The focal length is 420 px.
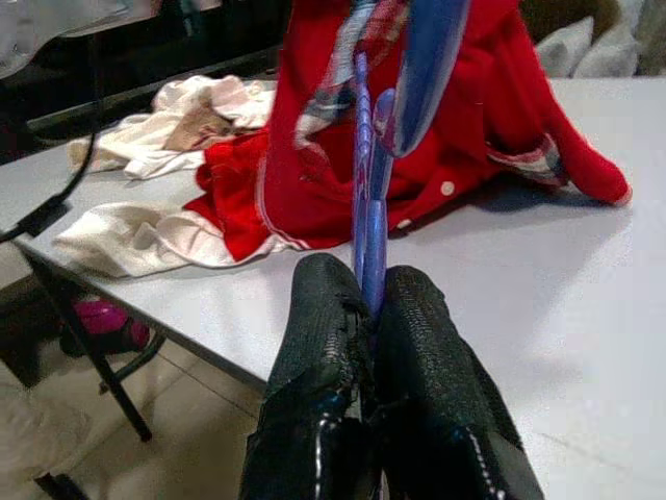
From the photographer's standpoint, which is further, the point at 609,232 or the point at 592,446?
the point at 609,232

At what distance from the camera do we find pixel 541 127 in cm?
28.5

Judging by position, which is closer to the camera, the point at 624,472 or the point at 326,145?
the point at 624,472

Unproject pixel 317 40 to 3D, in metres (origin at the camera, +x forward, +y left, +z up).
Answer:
(0.261, 0.007, 0.129)

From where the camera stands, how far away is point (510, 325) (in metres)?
0.239

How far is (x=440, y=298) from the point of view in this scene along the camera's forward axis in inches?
3.24

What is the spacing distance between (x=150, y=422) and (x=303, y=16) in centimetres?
111.2

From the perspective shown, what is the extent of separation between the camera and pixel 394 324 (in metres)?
0.074

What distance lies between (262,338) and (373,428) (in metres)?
0.207

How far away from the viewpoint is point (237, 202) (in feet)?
1.176

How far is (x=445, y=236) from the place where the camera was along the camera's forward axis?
0.320 meters

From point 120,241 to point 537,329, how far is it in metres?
0.314

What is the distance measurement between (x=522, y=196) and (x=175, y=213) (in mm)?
291

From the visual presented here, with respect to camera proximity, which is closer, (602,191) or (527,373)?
(527,373)

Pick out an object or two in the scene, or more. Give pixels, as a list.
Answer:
- blue wire (363,251)

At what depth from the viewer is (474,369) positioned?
0.214ft

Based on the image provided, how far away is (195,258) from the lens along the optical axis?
1.087 feet

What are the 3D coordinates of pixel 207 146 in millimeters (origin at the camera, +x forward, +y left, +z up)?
(588, 171, 142)
